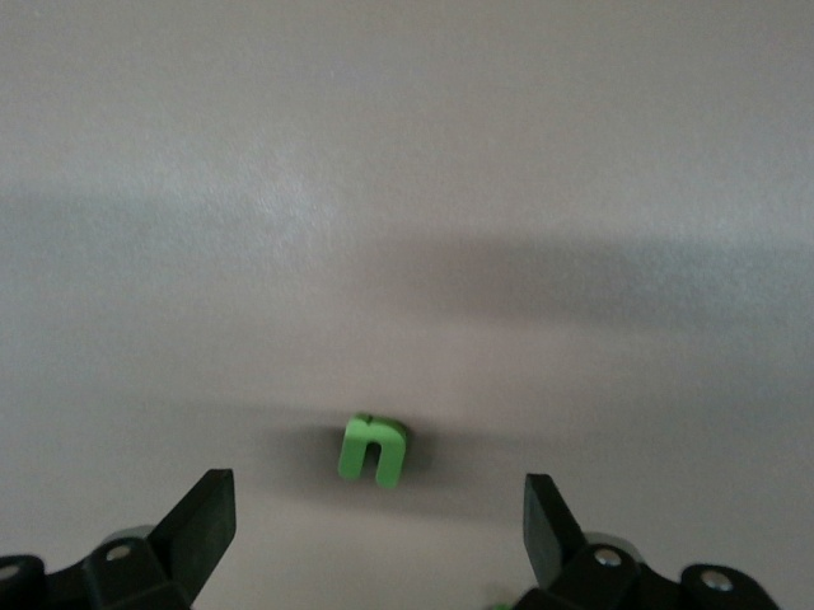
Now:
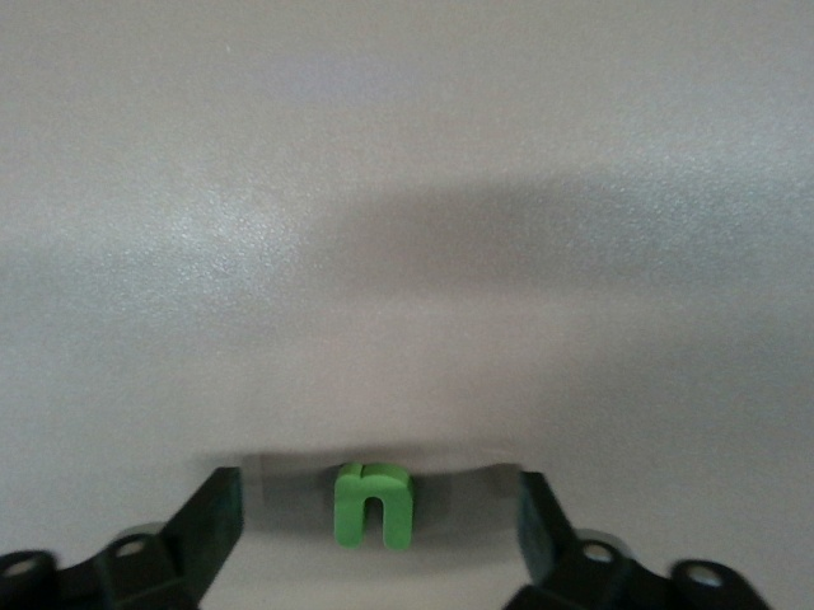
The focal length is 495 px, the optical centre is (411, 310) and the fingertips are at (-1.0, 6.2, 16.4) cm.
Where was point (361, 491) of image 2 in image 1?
[367, 435]
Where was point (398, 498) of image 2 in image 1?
[394, 446]
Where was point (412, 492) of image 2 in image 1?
[406, 443]
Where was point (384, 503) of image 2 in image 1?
[382, 449]
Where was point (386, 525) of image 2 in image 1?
[380, 466]
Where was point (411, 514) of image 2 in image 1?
[402, 460]
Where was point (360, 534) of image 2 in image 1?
[359, 469]
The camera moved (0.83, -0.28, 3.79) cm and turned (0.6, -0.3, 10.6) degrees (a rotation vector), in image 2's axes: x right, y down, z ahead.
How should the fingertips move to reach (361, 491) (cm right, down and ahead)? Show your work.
Match in image 1: (367, 435)
Lens distortion: small
Corrected for the turn = (367, 435) rotated by (-0.6, 0.3, -10.6) degrees = (394, 446)
Parallax in y = 446 − 491 = -45 px
Pixels from centre = 446 − 310 = 136 px
Depth = (focal length × move down − pixels from centre × move ahead) / parallax = (495 × (-0.28) − 136 × 3.79) / (-45) = (-138.6 − 515.44) / (-45) = -654.04 / (-45) = 14.5 cm
Right of the camera = (x − centre x) × depth / focal length = (361 − 411) × 14.5 / 495 = -1.5 cm
Down from the camera = (y − centre y) × depth / focal length = (491 − 310) × 14.5 / 495 = 5.3 cm
From the fingertips = (right, down, depth) − fingertips = (-1.5, 5.3, 14.5) − (-1.0, 6.2, 16.4) = (-0.5, -0.9, -1.9) cm
Between the fingers? maybe
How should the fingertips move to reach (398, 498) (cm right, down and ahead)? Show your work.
Match in image 1: (394, 446)
Lens distortion: small
Corrected for the turn = (394, 446) rotated by (-0.6, 0.3, -10.6) degrees = (422, 452)
Parallax in y = 452 − 498 = -46 px
Pixels from centre = 452 − 310 = 142 px
Depth = (focal length × move down − pixels from centre × move ahead) / parallax = (495 × (-0.28) − 142 × 3.79) / (-46) = (-138.6 − 538.18) / (-46) = -676.78 / (-46) = 14.7 cm
Right of the camera = (x − centre x) × depth / focal length = (398 − 411) × 14.7 / 495 = -0.4 cm
Down from the camera = (y − centre y) × depth / focal length = (498 − 310) × 14.7 / 495 = 5.6 cm
From the fingertips = (right, down, depth) − fingertips = (-0.4, 5.6, 14.7) − (-1.0, 6.2, 16.4) = (0.6, -0.6, -1.7) cm
Between the fingers? yes
